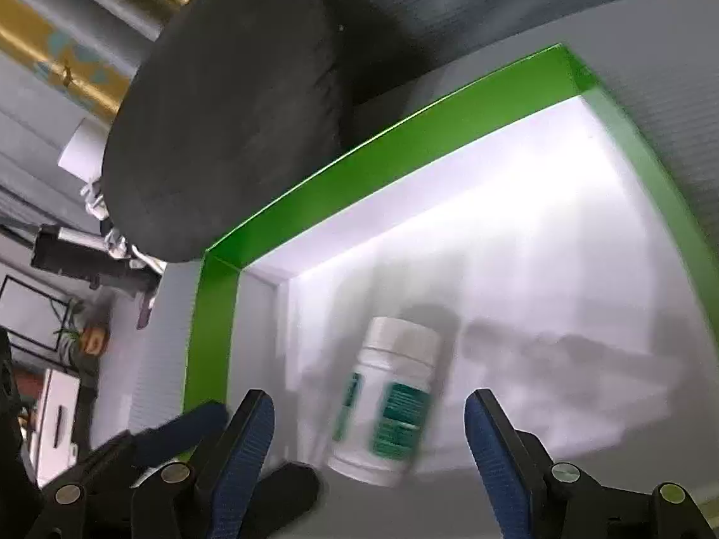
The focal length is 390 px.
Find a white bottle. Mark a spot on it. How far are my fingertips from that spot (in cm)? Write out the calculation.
Where the fingertips would meet: pixel (372, 402), depth ≈ 12.9 cm
White bottle: pixel (385, 406), depth ≈ 16.8 cm
Ahead = object depth - fingertip depth = 16.8 - 12.9 = 3.9 cm
Right of the fingertips ≈ 0.6 cm
Down from the fingertips ≈ 1.3 cm
Distance = sqrt(ahead^2 + right^2 + down^2) = sqrt(3.9^2 + 0.6^2 + 1.3^2) = 4.2 cm
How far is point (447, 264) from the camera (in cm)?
20.8
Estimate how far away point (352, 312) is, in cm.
23.7
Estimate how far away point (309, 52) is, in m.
0.179
